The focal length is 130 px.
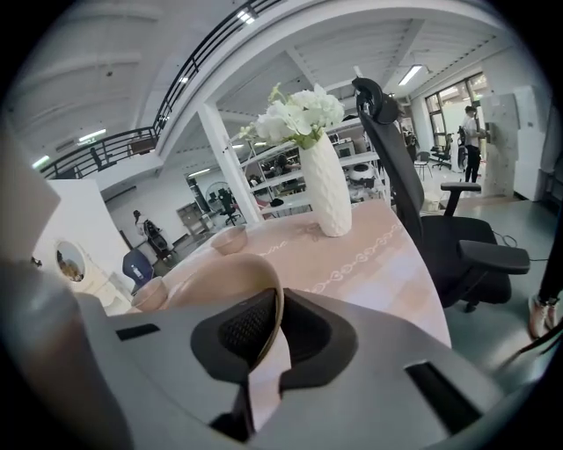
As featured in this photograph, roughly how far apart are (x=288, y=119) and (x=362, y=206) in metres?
0.293

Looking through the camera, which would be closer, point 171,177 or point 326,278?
point 326,278

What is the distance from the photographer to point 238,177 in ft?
6.764

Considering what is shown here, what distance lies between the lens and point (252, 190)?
87.45 inches

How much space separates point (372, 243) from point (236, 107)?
3.730 metres

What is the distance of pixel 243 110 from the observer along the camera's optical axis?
2691 mm

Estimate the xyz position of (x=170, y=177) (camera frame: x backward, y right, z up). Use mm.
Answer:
(-3991, -4105, 1687)

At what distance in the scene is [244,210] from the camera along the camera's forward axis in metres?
2.301

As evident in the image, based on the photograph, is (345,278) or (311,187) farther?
(311,187)

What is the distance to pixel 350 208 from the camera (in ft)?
0.777

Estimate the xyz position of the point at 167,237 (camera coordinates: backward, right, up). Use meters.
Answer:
(-3.682, -3.794, -0.500)

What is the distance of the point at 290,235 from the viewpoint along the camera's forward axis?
338 millimetres

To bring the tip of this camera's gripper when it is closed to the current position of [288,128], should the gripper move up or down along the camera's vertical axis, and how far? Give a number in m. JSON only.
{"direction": "up", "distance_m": 0.174}

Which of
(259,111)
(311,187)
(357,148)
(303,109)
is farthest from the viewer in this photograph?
(259,111)

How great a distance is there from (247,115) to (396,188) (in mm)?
4106

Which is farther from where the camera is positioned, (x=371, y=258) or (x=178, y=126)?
(x=178, y=126)

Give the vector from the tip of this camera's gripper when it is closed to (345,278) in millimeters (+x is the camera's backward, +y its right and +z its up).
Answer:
(-61, 99, -25)

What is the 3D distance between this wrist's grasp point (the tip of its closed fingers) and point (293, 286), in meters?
0.101

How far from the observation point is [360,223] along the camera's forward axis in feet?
0.859

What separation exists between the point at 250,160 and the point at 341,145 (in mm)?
1495

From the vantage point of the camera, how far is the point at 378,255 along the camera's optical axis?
173 millimetres

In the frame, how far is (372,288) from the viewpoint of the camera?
0.444 ft

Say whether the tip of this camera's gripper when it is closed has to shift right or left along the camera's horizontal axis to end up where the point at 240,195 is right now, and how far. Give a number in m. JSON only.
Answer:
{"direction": "left", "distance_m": 0.653}

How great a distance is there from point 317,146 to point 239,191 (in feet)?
6.846

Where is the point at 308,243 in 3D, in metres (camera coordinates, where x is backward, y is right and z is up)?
(-0.278, 0.060, -0.043)

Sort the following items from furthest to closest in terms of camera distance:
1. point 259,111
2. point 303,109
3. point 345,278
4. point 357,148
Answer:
point 259,111 → point 357,148 → point 345,278 → point 303,109

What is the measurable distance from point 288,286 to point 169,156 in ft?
14.116
